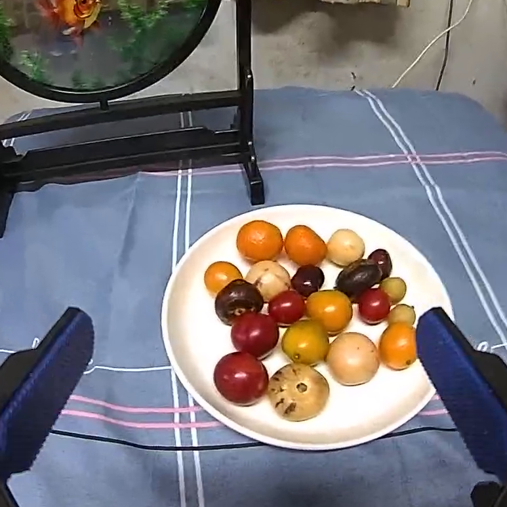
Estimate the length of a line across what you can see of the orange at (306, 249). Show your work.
Physical size ≈ 4.3 cm
Endpoints: (288, 231), (319, 262)
Apparent size = √((319 − 288)² + (262 − 231)²) = 44 px
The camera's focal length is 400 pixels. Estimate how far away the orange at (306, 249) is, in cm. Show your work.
Distance = focal length × physical size ÷ apparent size = 400 × 4.3 ÷ 44 = 39.1 cm
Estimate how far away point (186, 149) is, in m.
0.51
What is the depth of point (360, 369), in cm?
28.6
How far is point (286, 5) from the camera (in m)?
1.01
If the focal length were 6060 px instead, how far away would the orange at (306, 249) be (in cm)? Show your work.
Distance = focal length × physical size ÷ apparent size = 6060 × 4.3 ÷ 44 = 592.2 cm
